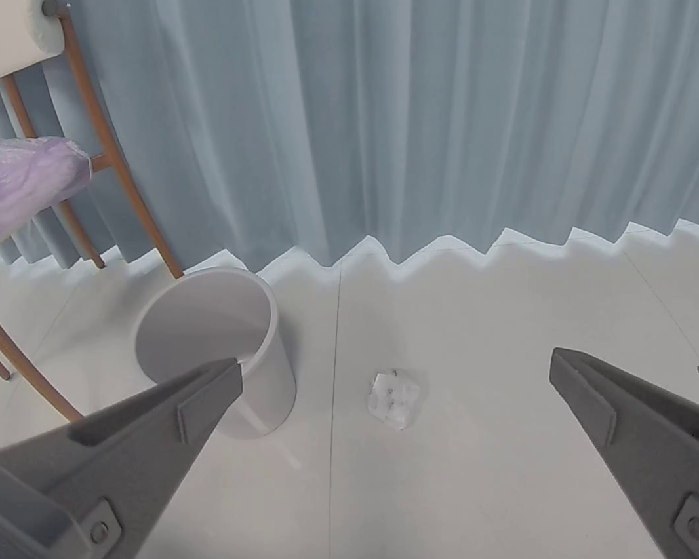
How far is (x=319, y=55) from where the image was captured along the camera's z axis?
50.1 cm

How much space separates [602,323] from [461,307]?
1.008 ft

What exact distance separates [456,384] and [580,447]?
24.1 cm

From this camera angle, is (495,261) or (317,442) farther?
(495,261)

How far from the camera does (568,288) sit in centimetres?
68.1

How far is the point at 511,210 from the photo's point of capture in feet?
2.395

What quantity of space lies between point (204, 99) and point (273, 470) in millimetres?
642

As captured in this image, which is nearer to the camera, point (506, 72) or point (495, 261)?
point (506, 72)

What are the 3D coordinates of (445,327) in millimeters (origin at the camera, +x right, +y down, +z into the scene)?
(192, 102, 686)

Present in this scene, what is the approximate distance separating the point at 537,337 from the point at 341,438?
41.3 centimetres

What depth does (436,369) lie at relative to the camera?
0.630 meters

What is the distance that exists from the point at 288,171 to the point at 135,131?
33.4 cm

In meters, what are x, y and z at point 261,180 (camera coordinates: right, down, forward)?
(-0.195, -0.208, 0.717)

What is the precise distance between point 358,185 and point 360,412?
46.4 cm

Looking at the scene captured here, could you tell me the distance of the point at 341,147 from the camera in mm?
648

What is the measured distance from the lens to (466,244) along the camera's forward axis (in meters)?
0.831

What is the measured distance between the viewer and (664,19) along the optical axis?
33.7cm

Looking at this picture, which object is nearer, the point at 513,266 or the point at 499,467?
the point at 499,467

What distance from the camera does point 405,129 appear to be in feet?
1.845

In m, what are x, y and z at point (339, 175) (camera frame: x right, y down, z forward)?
(-0.024, -0.212, 0.684)

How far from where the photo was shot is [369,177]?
73.5cm
